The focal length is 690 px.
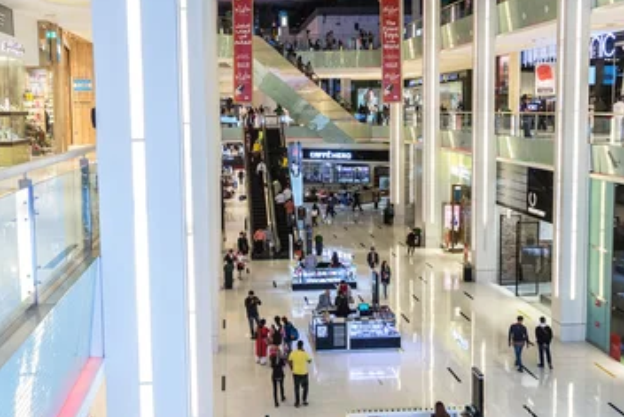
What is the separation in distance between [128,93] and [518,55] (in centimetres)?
2285

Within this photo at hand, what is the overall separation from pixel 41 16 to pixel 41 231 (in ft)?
71.0

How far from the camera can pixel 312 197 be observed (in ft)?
103

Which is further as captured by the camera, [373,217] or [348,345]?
[373,217]

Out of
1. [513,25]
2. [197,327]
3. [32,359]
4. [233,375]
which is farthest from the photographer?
[513,25]

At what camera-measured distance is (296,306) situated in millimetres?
16224

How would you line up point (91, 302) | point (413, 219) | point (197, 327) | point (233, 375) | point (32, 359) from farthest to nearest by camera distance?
1. point (413, 219)
2. point (233, 375)
3. point (197, 327)
4. point (91, 302)
5. point (32, 359)

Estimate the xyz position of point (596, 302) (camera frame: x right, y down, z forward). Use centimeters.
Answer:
(553, 182, 1415)

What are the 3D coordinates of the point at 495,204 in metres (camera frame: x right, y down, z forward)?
(4.78, -0.11, 18.63)

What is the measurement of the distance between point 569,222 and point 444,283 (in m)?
5.11

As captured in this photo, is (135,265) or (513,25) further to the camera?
(513,25)

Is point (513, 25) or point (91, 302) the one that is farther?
point (513, 25)

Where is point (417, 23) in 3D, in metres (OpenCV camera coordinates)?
(3.81, -6.72, 25.27)

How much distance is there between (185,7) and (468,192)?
1727cm

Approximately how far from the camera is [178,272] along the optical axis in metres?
2.83

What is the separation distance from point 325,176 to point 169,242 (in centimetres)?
3295

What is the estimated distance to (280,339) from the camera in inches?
472

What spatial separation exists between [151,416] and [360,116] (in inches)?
1100

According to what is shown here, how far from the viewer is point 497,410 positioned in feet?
35.3

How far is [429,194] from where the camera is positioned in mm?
22900

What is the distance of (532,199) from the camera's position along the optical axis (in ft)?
56.1

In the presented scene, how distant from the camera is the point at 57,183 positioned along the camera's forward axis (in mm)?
4710

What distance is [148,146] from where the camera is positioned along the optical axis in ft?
8.99
